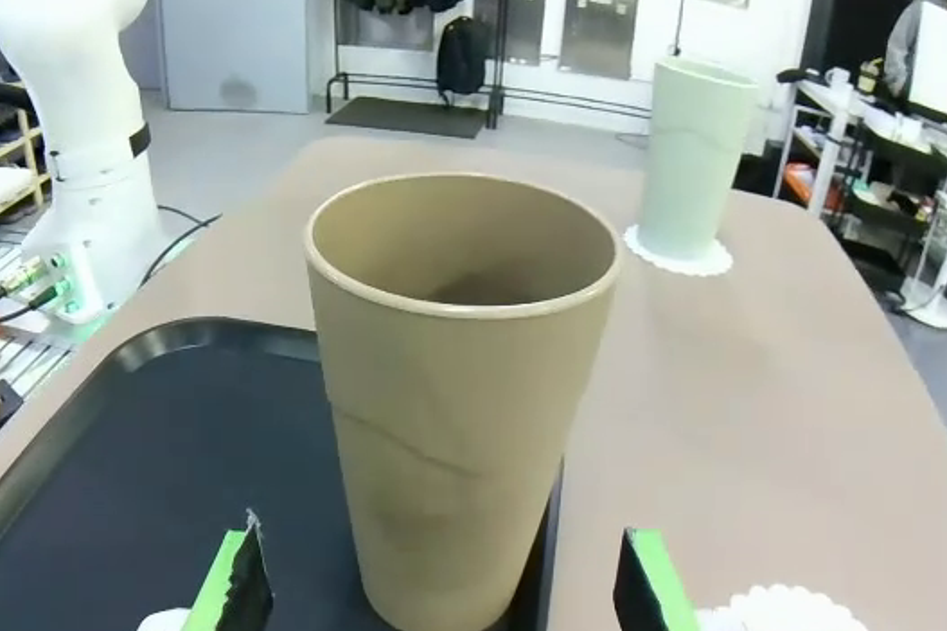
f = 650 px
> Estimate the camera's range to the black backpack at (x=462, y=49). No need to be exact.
338 centimetres
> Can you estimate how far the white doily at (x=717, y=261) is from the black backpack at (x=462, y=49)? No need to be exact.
333 centimetres
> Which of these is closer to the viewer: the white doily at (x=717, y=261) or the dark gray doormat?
the white doily
